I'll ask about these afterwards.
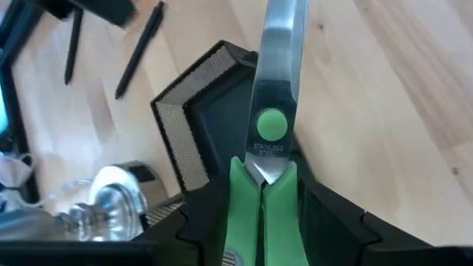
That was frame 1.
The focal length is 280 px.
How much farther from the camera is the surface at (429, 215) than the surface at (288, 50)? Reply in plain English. Estimated 9.4 centimetres.
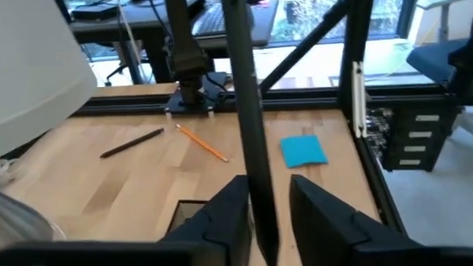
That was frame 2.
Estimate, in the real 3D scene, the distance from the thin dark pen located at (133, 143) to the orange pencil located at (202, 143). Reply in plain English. It comes to 15.6 centimetres.
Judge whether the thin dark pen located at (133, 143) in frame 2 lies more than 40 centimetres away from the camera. yep
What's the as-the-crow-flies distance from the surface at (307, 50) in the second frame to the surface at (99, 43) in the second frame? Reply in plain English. It comes to 77.2 centimetres.
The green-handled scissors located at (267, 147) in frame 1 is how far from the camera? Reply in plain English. It's roughly 9.6 centimetres from the lens.
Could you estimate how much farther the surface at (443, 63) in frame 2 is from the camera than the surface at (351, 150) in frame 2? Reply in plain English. Roughly 89.9 centimetres.
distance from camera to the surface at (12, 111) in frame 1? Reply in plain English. 57.6 centimetres from the camera.
